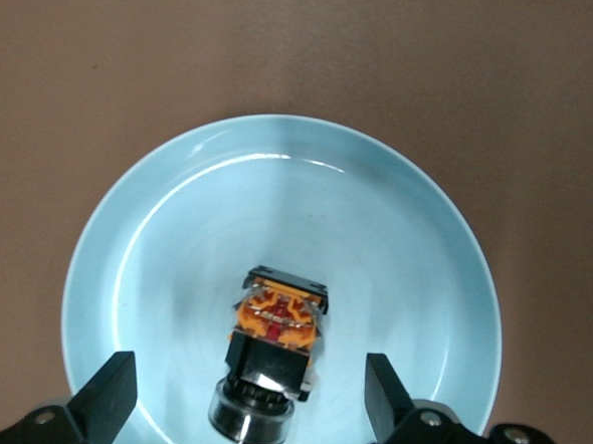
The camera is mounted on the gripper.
[request] Compute the x-y correction (gripper frame, no approach) needed to point the gripper at the switch at (251,405).
[reply] 1 mm to the right, then 6 mm down.
